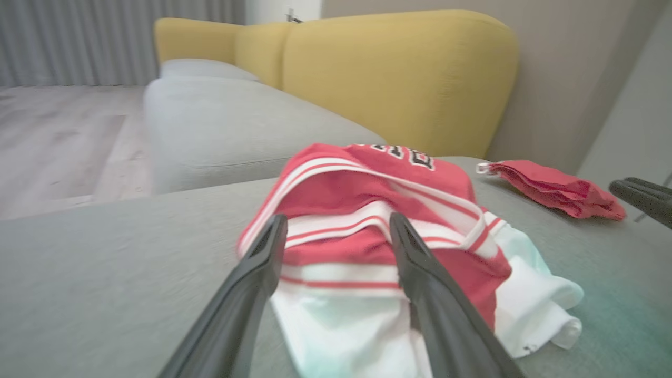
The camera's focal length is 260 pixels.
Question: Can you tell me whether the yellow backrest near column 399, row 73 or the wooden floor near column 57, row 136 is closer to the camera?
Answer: The yellow backrest

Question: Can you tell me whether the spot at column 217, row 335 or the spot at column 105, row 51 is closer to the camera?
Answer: The spot at column 217, row 335

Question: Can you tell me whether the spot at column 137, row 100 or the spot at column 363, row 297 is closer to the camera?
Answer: The spot at column 363, row 297

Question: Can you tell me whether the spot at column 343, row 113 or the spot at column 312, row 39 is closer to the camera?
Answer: The spot at column 343, row 113

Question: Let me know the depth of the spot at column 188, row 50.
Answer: 2.245 meters

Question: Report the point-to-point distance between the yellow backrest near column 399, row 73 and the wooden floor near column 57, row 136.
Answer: 1.785 meters

